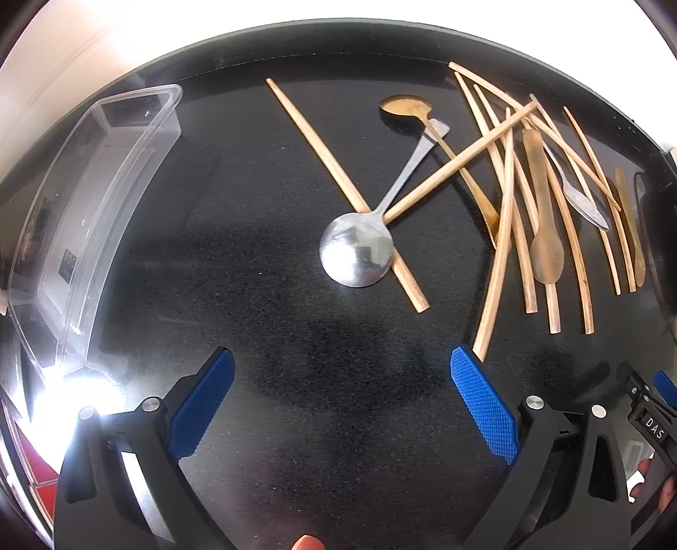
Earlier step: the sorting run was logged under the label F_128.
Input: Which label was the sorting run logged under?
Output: F_128
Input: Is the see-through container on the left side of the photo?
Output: Yes, it's on the left side.
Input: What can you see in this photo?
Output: There are wooden chopsticks, several spoons, a clear plastic container and gripper fingers with blue pads on or above a dark surface.
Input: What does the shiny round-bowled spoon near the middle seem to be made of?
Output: It seems to be made of metal.
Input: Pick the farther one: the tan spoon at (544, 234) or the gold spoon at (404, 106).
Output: Farther: the gold spoon
